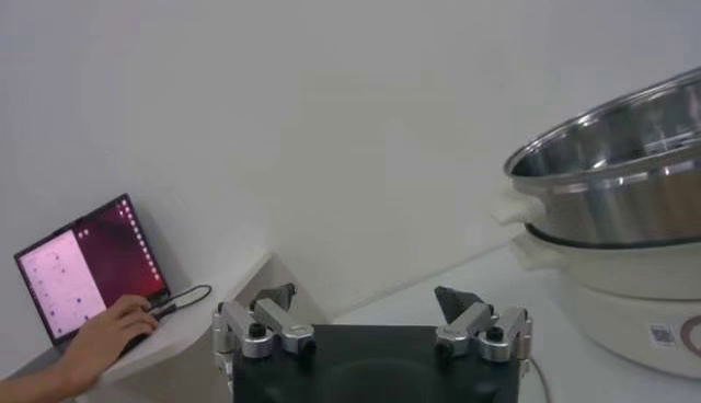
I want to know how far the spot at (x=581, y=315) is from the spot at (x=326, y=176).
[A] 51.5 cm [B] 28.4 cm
[A]
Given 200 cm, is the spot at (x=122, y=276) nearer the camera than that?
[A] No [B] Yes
[B]
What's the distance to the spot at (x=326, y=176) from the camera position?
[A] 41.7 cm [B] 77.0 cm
[B]
